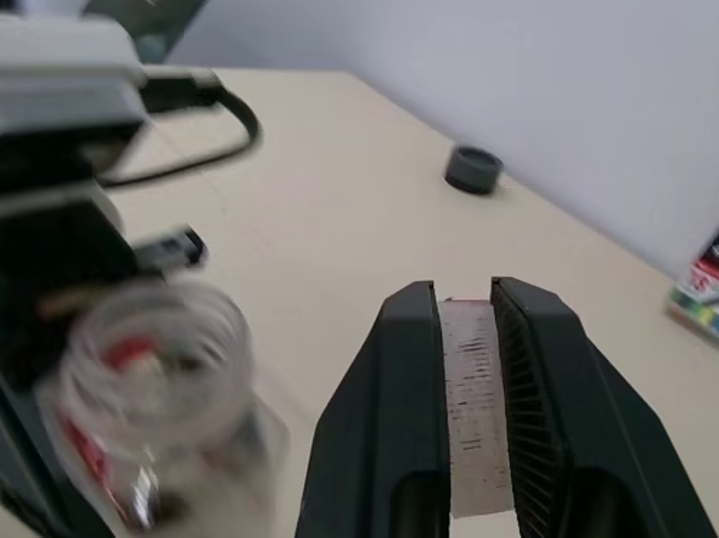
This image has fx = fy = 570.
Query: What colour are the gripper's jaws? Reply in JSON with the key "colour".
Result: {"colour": "black"}
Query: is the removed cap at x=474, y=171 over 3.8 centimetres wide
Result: yes
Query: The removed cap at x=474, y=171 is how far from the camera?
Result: 66.4 centimetres
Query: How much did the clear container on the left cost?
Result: The photo can't show what the container cost.
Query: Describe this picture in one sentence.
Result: A gripper holds a pale strip with dark markings above a cream-coloured tabletop, with an open clear container on the left, a small round dark object near the wall and a colourful item at the right edge.
